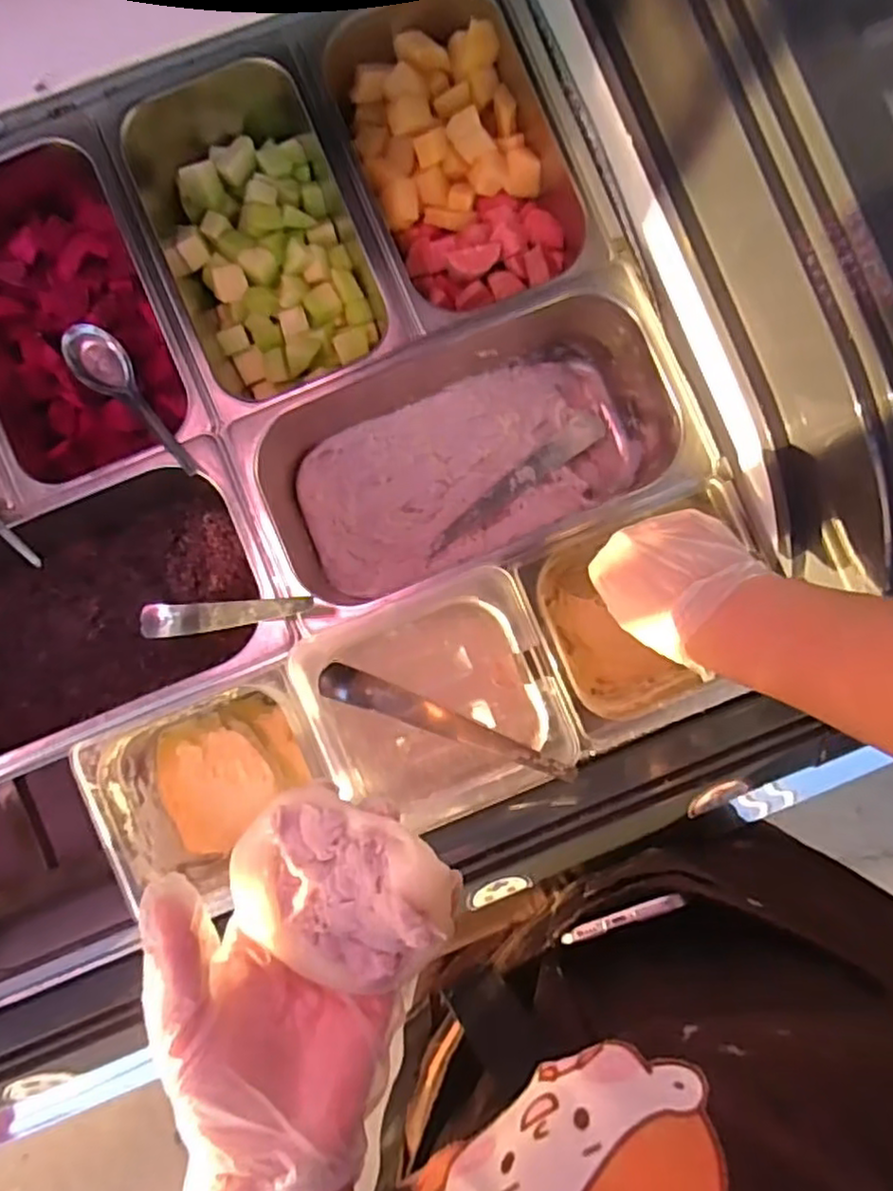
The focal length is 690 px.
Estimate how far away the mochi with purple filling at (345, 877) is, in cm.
32.0
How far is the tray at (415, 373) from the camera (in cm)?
54.8
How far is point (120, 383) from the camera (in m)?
0.509
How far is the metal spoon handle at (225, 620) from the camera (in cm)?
53.8
